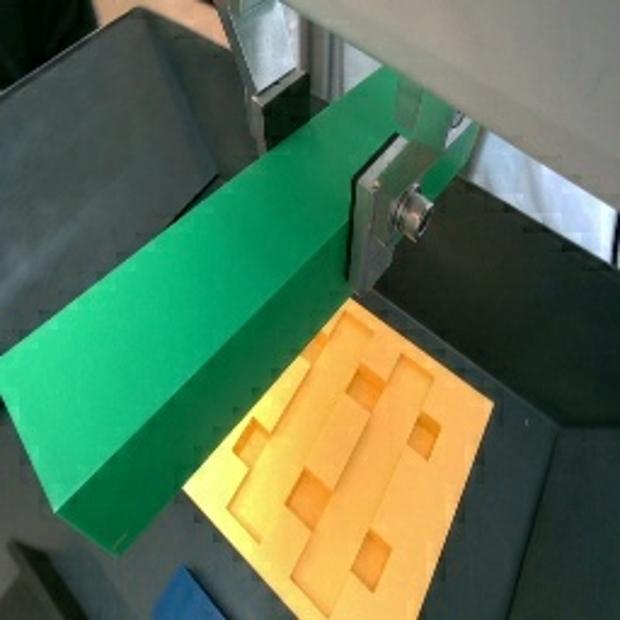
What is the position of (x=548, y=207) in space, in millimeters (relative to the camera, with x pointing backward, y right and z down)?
(-423, 277, -87)

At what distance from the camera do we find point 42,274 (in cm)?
46.7

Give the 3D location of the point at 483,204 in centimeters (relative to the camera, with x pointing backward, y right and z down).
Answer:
(-37.3, 17.9, -7.8)

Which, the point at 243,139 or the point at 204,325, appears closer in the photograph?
the point at 204,325

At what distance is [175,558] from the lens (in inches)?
14.71

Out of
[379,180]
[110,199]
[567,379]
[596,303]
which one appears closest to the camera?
[379,180]

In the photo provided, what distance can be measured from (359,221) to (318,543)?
0.29 meters

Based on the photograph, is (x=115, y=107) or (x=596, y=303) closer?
(x=596, y=303)

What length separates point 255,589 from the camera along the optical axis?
36.1 cm

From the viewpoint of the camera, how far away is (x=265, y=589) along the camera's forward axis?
361 mm

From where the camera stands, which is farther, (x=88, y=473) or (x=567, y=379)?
(x=567, y=379)

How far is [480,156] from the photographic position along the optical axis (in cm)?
44.3

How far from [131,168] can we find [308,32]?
0.28 m

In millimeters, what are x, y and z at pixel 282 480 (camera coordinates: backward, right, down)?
(-362, -20, 123)

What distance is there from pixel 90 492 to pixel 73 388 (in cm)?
1.9

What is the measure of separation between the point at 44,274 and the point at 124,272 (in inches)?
17.97

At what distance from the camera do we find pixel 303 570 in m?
0.33

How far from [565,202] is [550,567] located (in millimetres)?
282

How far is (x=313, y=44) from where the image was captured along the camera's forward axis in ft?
1.54

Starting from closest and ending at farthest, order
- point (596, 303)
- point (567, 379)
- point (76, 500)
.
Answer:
point (76, 500) < point (596, 303) < point (567, 379)

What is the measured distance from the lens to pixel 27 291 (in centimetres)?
45.9

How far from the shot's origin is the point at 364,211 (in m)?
0.11

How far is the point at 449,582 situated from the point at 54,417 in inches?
15.22
